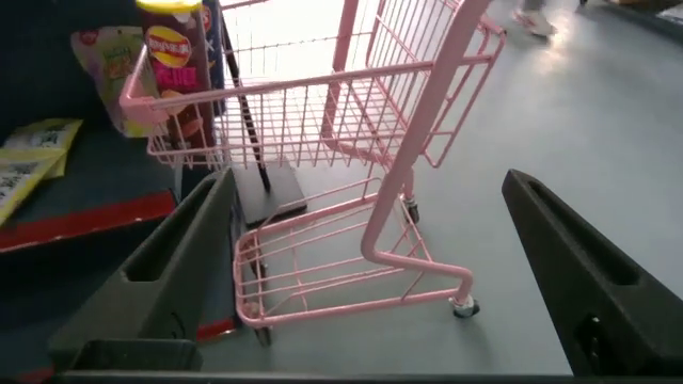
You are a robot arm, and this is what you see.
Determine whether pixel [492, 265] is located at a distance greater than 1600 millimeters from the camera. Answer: no
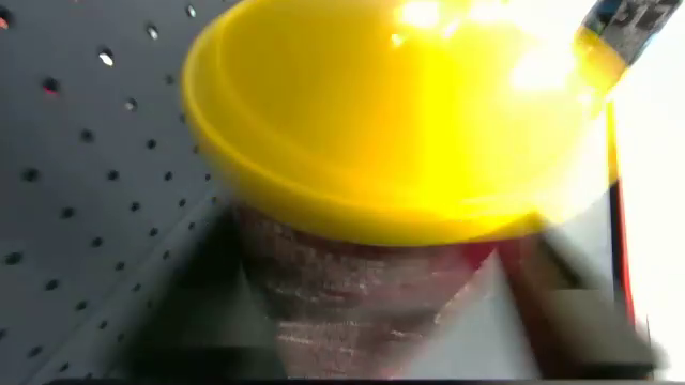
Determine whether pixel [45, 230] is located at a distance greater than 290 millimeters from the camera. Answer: no
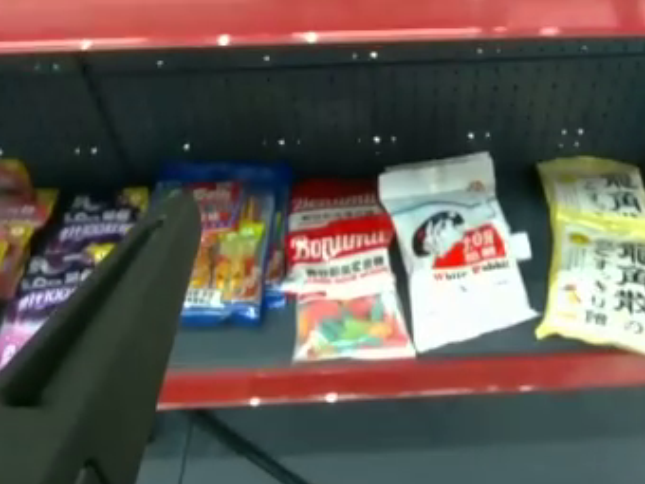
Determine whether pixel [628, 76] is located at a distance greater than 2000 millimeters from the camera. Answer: no
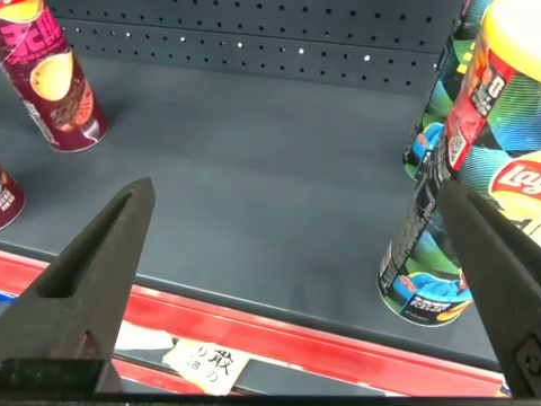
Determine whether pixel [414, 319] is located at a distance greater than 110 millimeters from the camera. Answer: yes
